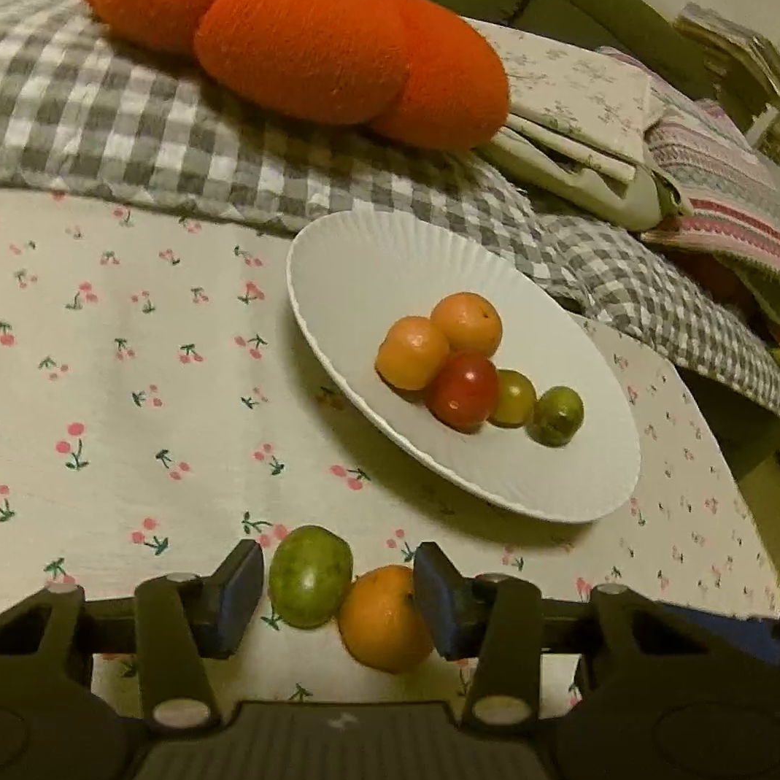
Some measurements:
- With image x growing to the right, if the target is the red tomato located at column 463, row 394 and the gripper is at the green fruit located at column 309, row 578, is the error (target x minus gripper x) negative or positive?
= positive
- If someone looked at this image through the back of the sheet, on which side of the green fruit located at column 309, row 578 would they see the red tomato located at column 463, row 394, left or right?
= left
